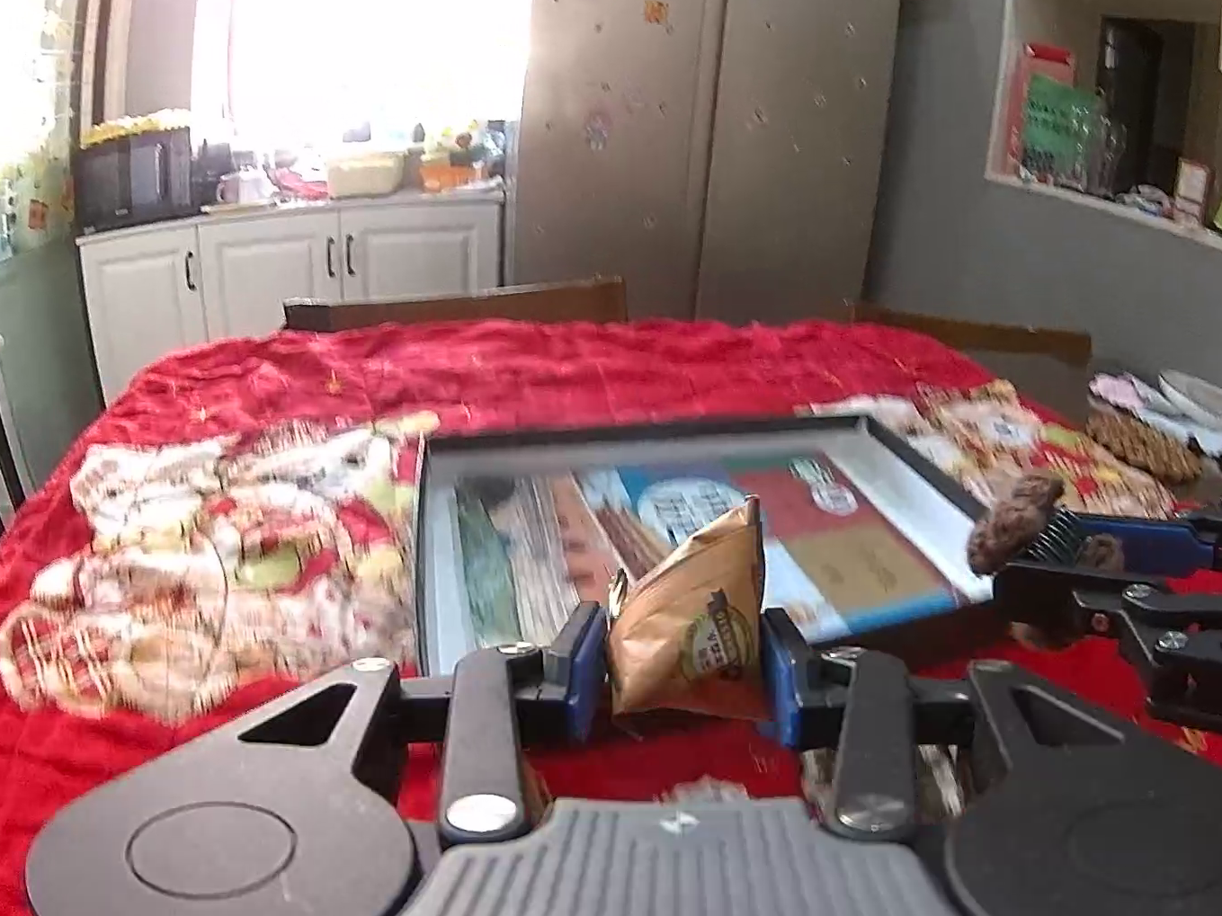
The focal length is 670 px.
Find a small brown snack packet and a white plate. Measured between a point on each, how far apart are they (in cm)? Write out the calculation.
Small brown snack packet: at (691, 621), depth ≈ 13.1 cm
White plate: at (1217, 404), depth ≈ 73.5 cm
Difference in the image plane ≈ 78.1 cm
Depth difference = 73.5 − 13.1 = 60.4 cm
Total distance = √(difference in the image plane² + depth difference²) = √(78.1² + 60.4²) = 98.7 cm
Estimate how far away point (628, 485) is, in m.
0.425
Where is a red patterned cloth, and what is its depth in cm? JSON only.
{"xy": [239, 418], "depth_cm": 46.0}
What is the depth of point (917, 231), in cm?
155.5
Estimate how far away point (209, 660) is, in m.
0.253
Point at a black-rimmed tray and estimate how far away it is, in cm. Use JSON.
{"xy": [633, 433], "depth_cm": 44.1}
